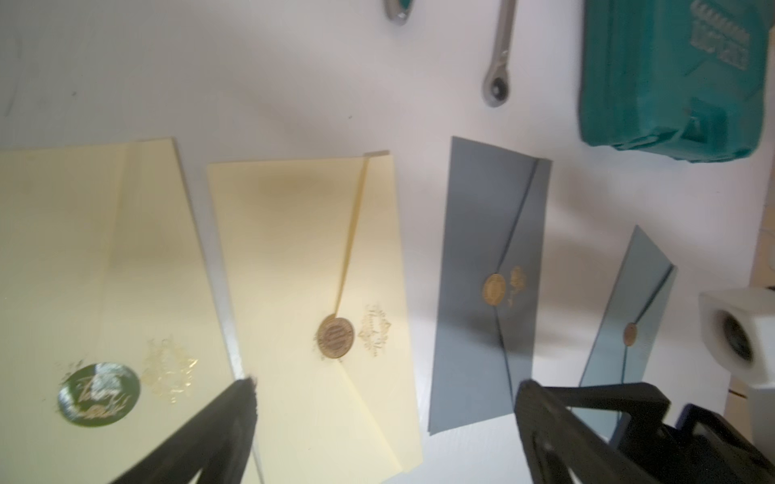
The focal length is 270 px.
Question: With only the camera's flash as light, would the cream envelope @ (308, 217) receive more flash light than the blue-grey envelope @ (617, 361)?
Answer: yes

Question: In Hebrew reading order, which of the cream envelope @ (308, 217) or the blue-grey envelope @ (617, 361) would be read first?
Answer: the blue-grey envelope

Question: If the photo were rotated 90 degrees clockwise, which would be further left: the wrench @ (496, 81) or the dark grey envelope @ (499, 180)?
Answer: the dark grey envelope

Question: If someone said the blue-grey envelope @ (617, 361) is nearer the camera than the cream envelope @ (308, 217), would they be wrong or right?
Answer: wrong

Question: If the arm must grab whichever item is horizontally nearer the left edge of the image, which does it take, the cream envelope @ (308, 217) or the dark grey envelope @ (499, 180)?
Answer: the cream envelope

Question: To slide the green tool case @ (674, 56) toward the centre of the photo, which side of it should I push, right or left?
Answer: right

